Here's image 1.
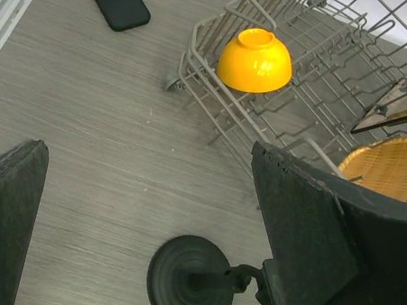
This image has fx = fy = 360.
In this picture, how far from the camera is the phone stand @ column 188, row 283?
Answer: 43 cm
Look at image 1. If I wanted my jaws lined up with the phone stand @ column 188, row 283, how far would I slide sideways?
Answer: 4 cm to the right
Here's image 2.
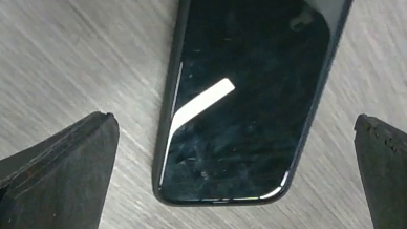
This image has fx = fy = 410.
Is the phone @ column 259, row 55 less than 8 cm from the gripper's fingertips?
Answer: Yes
